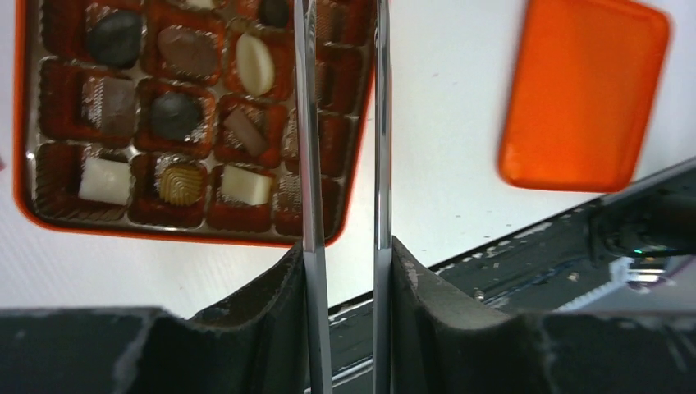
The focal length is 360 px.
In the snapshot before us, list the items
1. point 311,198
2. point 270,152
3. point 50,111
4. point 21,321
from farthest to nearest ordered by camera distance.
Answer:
point 270,152 → point 50,111 → point 311,198 → point 21,321

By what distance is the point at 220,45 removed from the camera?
222 mm

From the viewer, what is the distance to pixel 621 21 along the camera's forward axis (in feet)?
1.147

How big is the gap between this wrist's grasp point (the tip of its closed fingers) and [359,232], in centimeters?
16.3

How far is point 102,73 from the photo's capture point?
0.636 feet

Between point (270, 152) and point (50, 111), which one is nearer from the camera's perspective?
point (50, 111)

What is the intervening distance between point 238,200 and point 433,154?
17.4 cm

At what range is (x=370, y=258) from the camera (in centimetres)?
32.2

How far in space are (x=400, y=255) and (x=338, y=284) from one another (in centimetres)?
21.3

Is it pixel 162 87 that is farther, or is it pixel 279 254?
pixel 279 254

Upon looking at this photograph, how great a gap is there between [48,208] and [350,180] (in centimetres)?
17.4

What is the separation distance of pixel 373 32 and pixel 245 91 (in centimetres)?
9.1

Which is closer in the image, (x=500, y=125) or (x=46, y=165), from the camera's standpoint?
(x=46, y=165)

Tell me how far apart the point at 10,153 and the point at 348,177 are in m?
0.212

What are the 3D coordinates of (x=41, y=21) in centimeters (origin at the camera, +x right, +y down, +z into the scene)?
(-15.4, -8.7, 17.4)

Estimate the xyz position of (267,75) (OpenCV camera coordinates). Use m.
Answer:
(-0.057, -0.082, 0.235)

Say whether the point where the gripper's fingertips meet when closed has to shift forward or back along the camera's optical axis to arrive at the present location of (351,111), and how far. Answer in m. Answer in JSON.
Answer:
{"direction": "forward", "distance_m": 0.085}

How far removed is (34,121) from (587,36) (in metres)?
0.438

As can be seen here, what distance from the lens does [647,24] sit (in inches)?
14.22

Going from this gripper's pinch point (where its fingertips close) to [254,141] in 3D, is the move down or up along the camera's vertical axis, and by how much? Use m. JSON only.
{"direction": "up", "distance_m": 0.057}

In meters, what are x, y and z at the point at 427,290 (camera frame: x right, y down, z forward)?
(0.018, 0.023, 0.087)

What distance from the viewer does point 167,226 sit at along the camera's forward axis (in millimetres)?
214

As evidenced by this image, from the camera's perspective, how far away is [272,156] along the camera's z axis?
0.801ft

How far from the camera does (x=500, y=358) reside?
37 mm

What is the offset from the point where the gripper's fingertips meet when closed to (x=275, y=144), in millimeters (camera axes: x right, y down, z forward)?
(-52, -56, 96)

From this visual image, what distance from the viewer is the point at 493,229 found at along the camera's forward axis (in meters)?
0.360

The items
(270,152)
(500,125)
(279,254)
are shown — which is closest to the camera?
(270,152)
